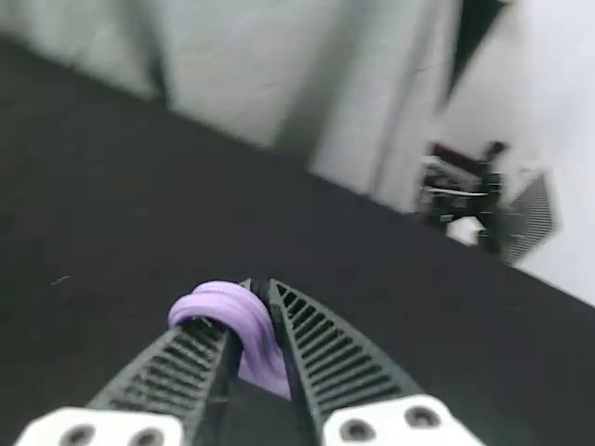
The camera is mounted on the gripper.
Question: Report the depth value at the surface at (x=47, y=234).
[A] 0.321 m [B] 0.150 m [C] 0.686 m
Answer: A

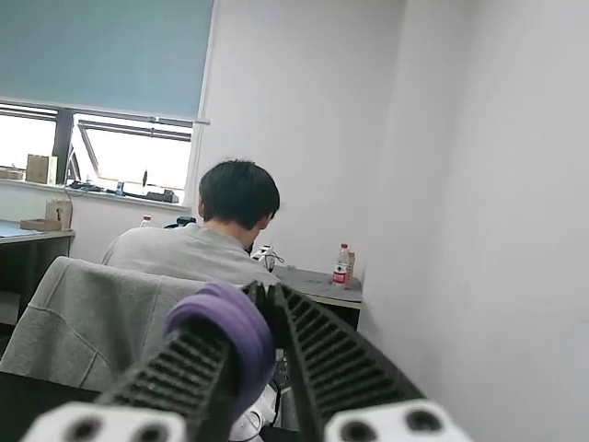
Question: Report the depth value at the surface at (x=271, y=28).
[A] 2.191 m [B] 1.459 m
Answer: A

